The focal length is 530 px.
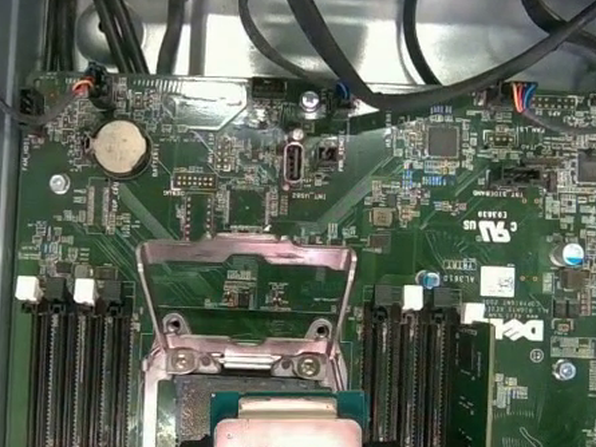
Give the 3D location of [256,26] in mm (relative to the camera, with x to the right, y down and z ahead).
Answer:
(-18, -82, 226)

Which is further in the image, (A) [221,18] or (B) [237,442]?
(A) [221,18]

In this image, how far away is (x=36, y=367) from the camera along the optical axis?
191 mm

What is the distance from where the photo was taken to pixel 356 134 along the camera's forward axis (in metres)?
0.211

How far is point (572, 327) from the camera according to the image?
20.9 centimetres

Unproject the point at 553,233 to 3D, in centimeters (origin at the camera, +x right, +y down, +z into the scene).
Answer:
(9.9, 0.4, 21.2)

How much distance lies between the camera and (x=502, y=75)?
207 millimetres

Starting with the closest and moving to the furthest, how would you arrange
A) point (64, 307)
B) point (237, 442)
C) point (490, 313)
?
1. point (237, 442)
2. point (64, 307)
3. point (490, 313)

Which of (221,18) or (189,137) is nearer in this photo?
(189,137)

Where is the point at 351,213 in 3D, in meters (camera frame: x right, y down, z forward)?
(0.020, -0.004, 0.208)

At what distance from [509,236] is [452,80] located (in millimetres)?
69

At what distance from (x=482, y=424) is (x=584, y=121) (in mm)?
126

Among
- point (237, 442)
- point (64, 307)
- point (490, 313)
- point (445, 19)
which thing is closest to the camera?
point (237, 442)

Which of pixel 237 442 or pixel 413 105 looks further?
pixel 413 105

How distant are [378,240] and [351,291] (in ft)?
0.073

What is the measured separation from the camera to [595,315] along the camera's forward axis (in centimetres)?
21.0

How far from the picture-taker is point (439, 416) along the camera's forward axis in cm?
19.8

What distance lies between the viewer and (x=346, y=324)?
20.3 cm

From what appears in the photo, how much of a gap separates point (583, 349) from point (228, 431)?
14.5cm

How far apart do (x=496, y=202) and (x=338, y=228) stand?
62 mm

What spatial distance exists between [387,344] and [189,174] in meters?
0.100

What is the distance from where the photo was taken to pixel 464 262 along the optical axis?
0.209 metres

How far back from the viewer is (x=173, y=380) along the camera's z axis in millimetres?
193
